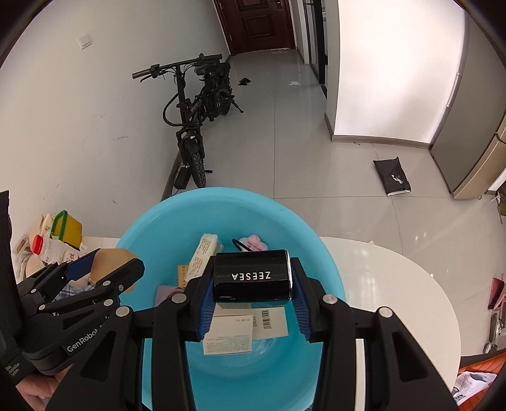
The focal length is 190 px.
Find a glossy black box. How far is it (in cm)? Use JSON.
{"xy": [250, 278], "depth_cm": 9.4}
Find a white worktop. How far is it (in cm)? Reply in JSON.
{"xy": [395, 285], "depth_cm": 23.4}
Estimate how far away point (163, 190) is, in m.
1.341
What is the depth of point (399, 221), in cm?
93.5
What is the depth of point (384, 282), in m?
0.241
